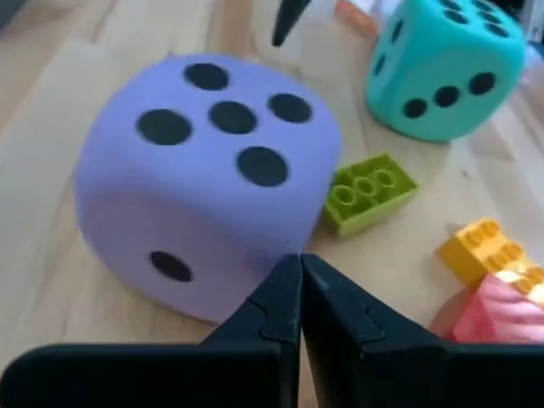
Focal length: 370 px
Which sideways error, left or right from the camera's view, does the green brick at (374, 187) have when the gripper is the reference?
right
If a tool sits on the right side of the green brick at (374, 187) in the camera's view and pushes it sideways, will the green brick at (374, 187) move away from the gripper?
no
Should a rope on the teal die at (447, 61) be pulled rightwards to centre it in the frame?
no
